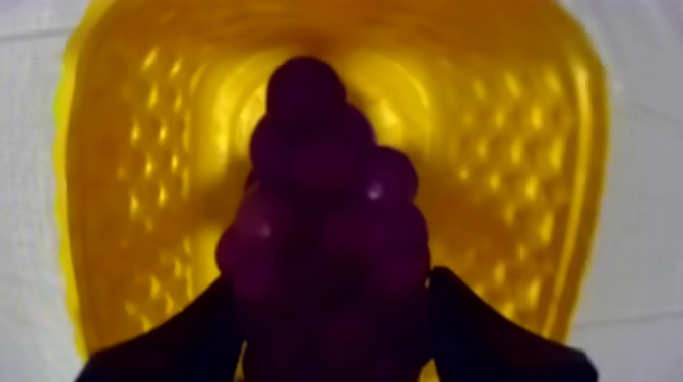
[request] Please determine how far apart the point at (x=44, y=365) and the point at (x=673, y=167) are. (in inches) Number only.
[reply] 20.5
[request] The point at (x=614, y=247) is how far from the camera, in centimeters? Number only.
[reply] 24.7
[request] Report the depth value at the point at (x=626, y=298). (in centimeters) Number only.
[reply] 26.0
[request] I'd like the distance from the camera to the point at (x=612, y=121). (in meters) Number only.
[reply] 0.226
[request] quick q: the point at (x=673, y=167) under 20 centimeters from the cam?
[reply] No.
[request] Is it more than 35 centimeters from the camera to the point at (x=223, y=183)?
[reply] No.
